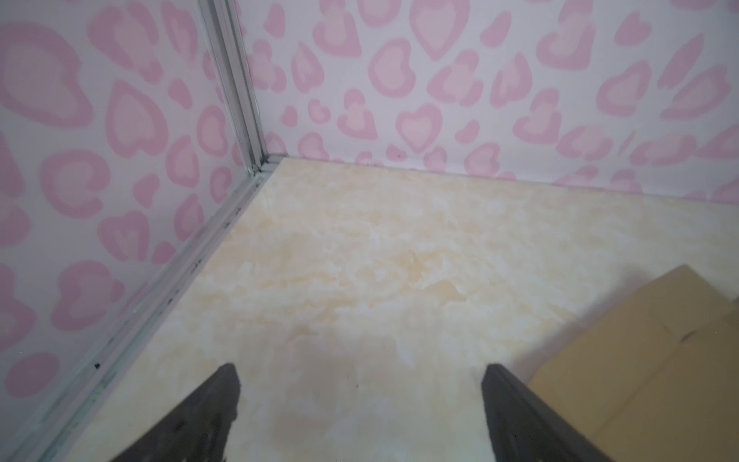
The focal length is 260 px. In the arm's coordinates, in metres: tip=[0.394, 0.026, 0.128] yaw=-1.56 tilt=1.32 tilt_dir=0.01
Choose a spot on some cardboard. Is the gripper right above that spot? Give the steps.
Cardboard: at (640, 384)
Spot straight below the gripper: (357, 453)
Gap right in the picture ≈ 0.232 m
Gap up in the picture ≈ 0.043 m
Picture right, in the arm's axes = (cos(yaw), sin(yaw)) = (cos(-1.56), sin(-1.56)) = (0.011, -1.000)
Picture up, in the arm's axes = (-sin(yaw), cos(yaw)) = (1.000, 0.011)
Move = gap right · picture right + gap up · picture up = 0.232 · (0.011, -1.000) + 0.043 · (1.000, 0.011) = (0.046, -0.232) m
New position = tip + move = (0.394, 0.026) + (0.046, -0.232) = (0.440, -0.206) m
Distance to move = √(0.046² + (-0.232)²) = 0.237 m
Lined up (within 0.02 m)? 0.237 ≥ 0.02, so no
